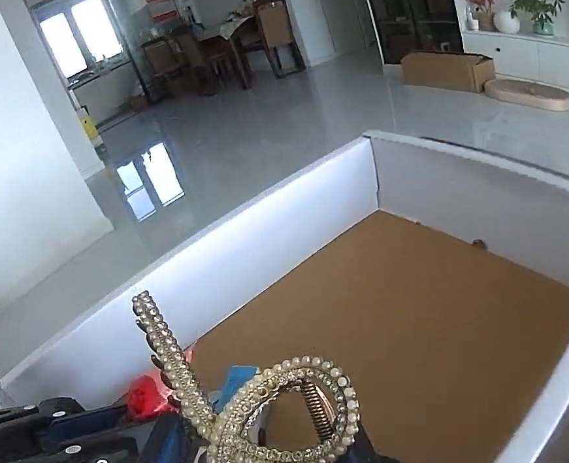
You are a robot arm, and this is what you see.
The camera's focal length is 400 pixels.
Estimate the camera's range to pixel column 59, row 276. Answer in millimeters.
1854 mm

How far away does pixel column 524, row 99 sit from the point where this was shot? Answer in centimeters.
211.5 cm

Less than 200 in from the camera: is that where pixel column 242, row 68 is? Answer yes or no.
Yes

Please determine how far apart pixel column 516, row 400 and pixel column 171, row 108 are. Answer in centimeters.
468.2 cm

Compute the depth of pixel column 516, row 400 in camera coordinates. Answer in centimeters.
24.0 cm

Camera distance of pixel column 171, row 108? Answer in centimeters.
440.8 cm

